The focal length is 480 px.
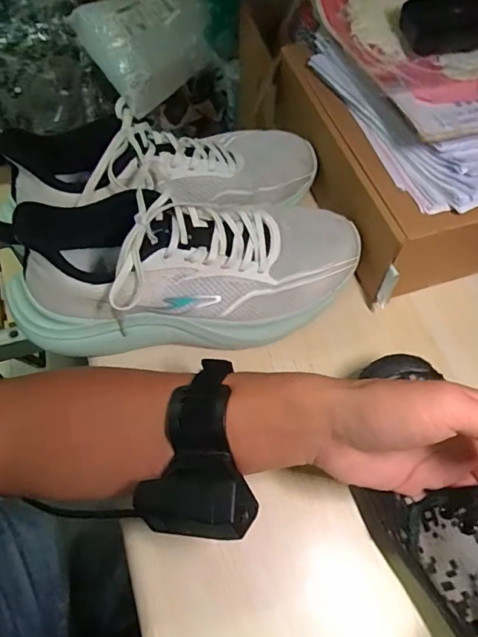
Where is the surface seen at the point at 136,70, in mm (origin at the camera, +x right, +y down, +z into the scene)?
(-192, -462, 918)

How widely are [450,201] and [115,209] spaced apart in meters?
0.258

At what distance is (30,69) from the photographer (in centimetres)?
98.9

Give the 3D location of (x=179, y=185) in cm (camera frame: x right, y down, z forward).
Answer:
(-5.0, -11.2, 41.0)

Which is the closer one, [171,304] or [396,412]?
[396,412]

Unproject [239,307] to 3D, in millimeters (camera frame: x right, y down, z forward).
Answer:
(1, -8, 377)

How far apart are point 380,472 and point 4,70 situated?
1.056 metres

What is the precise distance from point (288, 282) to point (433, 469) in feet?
0.569

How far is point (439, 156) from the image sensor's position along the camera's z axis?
37.8cm

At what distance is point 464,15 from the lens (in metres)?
0.427

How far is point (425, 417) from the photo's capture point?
23.9 centimetres

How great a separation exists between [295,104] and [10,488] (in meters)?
0.452

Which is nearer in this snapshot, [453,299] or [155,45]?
[453,299]

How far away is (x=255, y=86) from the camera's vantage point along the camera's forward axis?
2.933 ft

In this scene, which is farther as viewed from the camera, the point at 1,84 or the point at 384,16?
the point at 1,84

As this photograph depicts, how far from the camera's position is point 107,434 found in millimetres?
302

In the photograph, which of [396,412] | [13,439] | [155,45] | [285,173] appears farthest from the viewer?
[155,45]

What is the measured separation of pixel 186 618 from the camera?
304 millimetres

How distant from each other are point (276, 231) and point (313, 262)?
39 mm

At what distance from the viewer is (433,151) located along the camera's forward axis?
380 mm

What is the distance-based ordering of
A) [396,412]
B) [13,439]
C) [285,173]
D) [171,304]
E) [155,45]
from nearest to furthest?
[396,412] → [13,439] → [171,304] → [285,173] → [155,45]

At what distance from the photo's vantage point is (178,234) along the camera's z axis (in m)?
0.343

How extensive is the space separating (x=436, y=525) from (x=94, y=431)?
221 millimetres
